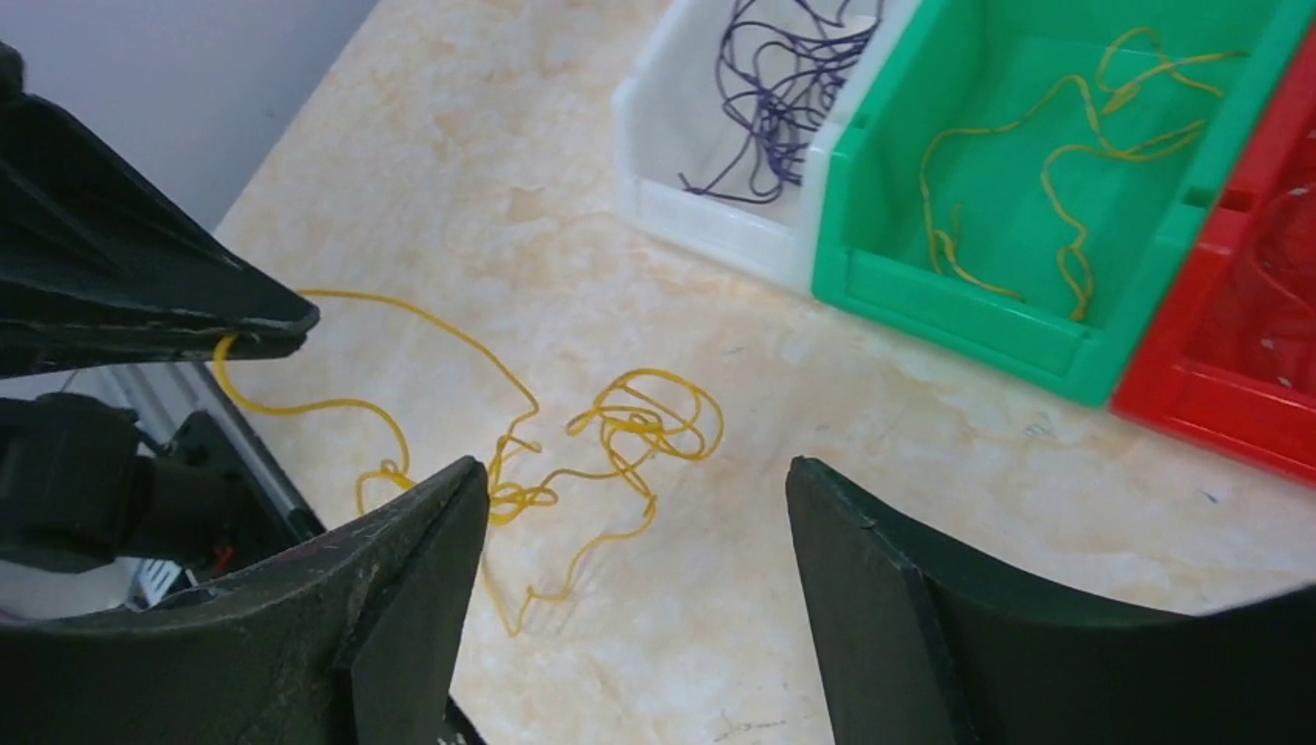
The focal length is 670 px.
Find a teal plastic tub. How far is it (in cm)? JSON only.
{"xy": [984, 53], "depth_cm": 30.4}
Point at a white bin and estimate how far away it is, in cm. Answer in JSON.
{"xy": [678, 138], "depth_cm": 35.2}
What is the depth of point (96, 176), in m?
0.165
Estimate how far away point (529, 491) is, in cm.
36.7
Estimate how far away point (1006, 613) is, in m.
0.064
